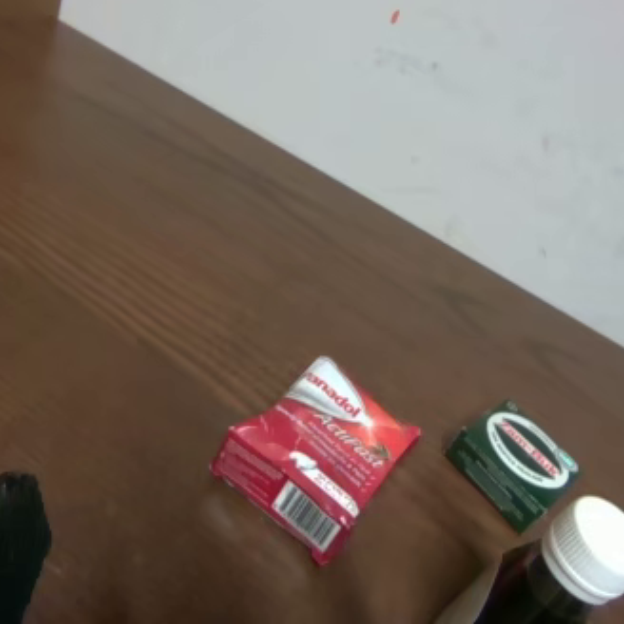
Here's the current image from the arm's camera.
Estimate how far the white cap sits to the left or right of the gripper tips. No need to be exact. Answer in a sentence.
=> The left-right offset of the white cap with respect to the end effector is 9cm right.
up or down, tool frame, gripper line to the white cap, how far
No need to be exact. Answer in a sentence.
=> In the tool frame, the up-or-down offset from the tool line to the white cap is 9cm down.
